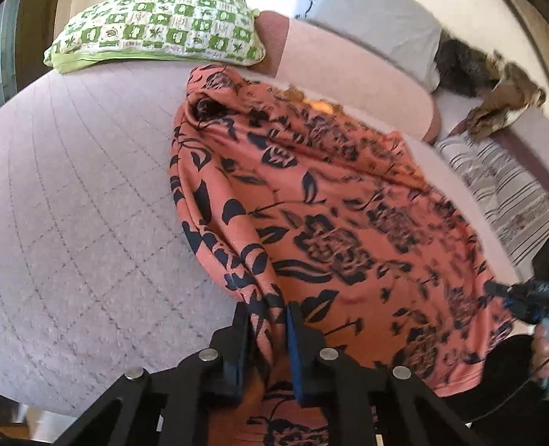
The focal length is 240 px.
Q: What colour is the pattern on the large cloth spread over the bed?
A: Black or very dark
Q: Camera-to-pale quilted bed near [61, 232] range?
A: 4.6in
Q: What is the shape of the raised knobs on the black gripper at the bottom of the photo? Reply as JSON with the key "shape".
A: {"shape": "round"}
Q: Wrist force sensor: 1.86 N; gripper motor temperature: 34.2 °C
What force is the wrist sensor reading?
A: 1.86 N
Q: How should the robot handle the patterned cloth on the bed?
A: Pinch it gently by an edge and lift slowly so it doesn't snag or bunch up.
